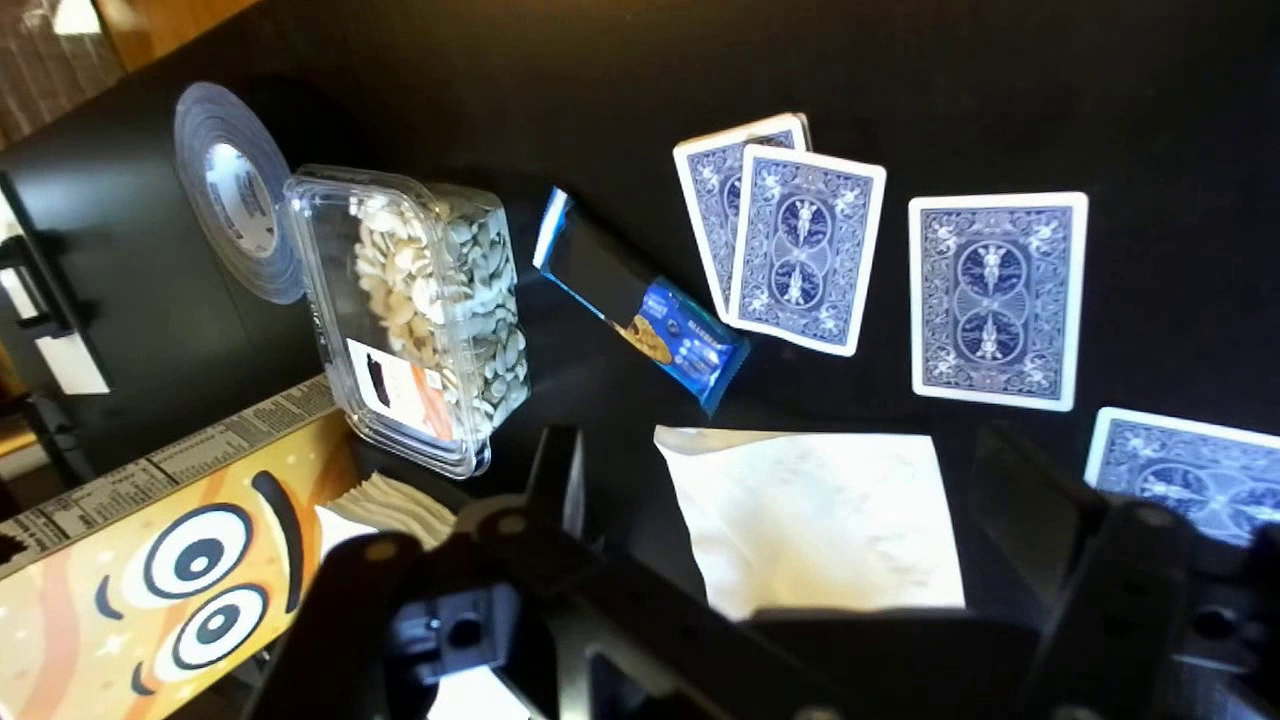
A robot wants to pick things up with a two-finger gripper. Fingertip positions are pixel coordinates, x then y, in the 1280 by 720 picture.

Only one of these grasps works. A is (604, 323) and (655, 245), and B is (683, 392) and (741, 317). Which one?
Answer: A

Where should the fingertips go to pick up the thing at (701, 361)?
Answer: [[615, 351], [668, 232]]

